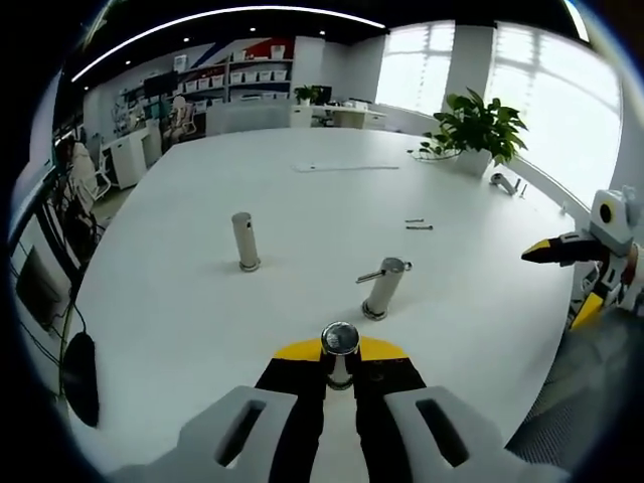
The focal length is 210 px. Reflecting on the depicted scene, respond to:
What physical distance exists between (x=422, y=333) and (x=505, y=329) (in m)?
0.13

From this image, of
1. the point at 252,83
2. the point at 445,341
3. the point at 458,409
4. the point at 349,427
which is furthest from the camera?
the point at 252,83

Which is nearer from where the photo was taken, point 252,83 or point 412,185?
point 412,185

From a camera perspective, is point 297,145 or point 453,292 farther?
point 297,145

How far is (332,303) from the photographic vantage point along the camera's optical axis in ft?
0.68

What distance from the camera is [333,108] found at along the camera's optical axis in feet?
8.96

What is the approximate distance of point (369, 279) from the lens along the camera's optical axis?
15.9cm

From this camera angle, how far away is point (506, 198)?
1.937ft

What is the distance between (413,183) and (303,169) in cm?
26.6

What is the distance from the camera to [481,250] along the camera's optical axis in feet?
1.02

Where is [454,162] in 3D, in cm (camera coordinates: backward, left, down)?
(-81.7, -54.7, -38.3)

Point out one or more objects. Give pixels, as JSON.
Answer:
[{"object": "short round-headed steel pin", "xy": [339, 341]}]

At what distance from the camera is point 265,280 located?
8.54 inches

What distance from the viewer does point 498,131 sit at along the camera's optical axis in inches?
21.01

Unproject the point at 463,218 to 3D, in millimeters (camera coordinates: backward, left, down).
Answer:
(-387, -268, -56)

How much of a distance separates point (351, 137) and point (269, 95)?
14.984ft

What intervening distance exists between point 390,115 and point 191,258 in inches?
154.27

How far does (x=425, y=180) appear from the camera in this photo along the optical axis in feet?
1.72
